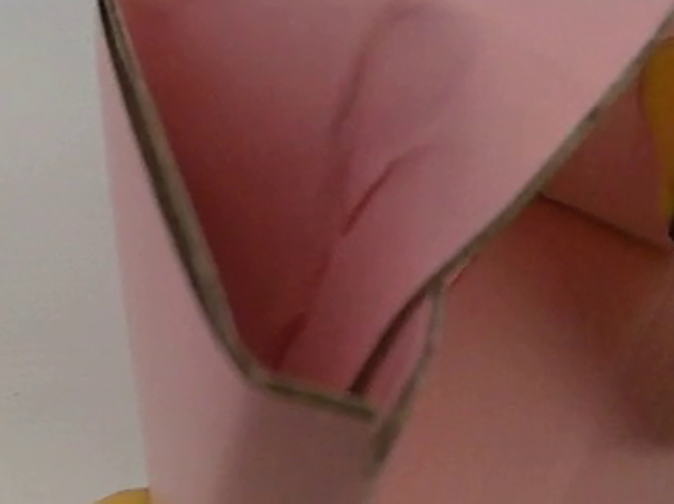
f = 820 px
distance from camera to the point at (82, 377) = 310 mm
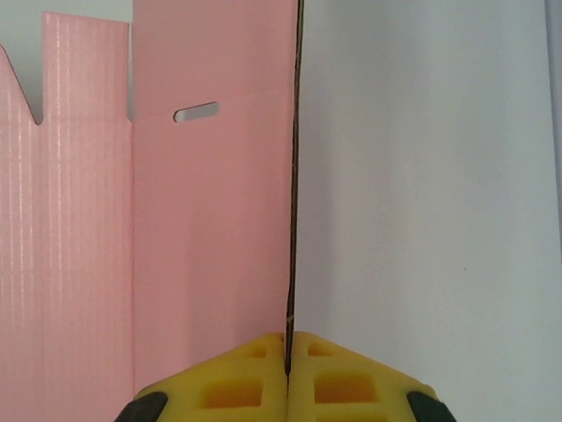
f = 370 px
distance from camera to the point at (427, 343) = 320 mm
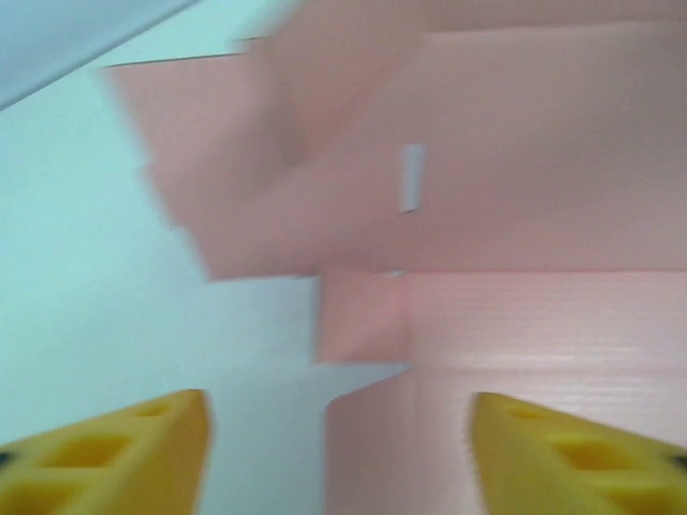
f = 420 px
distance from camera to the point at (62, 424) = 244 mm
